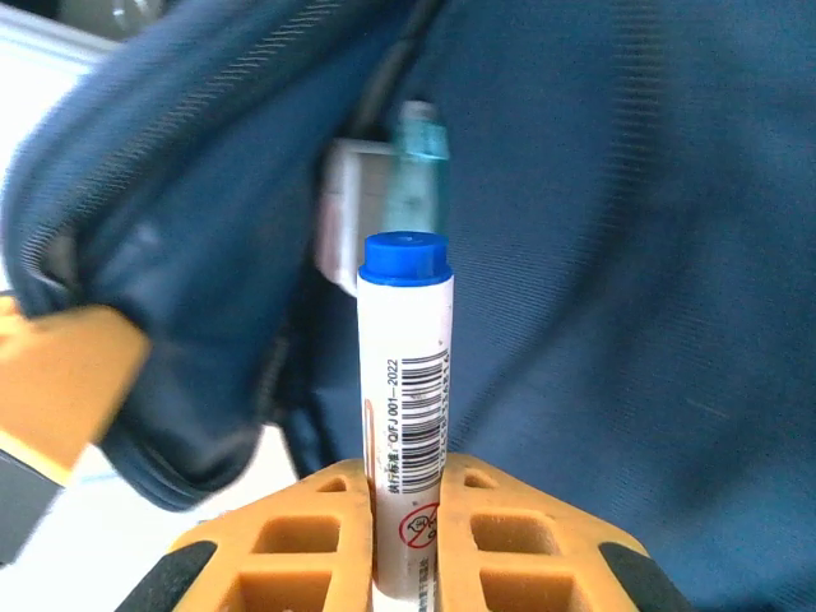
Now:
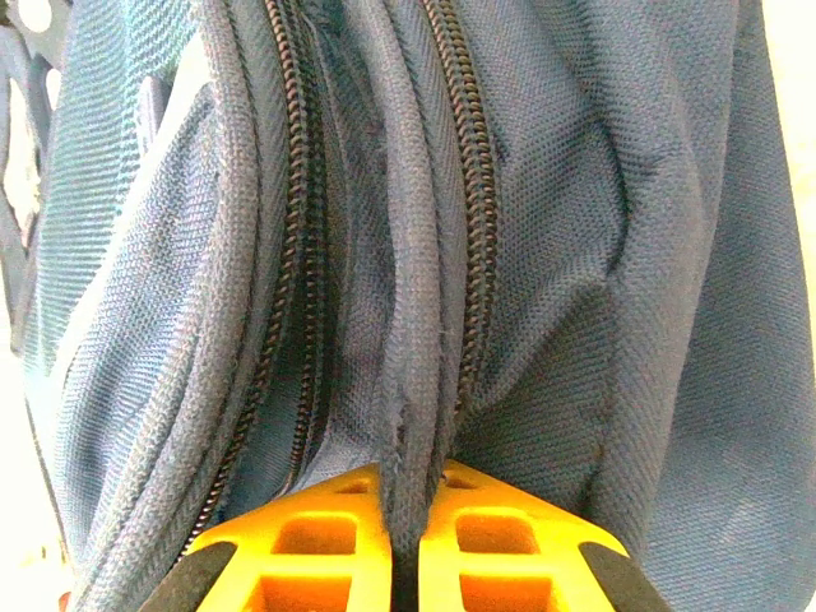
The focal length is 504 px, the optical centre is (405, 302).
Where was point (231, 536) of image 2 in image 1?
on the gripper
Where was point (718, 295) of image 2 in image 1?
out of view
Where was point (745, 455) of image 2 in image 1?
out of view
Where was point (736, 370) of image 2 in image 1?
out of view
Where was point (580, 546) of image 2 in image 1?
on the gripper
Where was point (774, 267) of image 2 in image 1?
out of view
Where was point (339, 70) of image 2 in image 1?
out of view
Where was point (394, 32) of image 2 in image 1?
out of view
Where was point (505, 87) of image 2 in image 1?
out of view
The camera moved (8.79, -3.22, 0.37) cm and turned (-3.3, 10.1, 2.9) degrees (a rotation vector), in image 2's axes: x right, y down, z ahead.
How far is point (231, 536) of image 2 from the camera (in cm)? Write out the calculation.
Same point in image 1: it moves with the camera, so can't triangulate
Estimated depth ≈ 6.5 cm
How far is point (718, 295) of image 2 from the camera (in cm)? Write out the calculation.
Same point in image 1: out of view, so can't triangulate
Estimated depth ≈ 11.6 cm
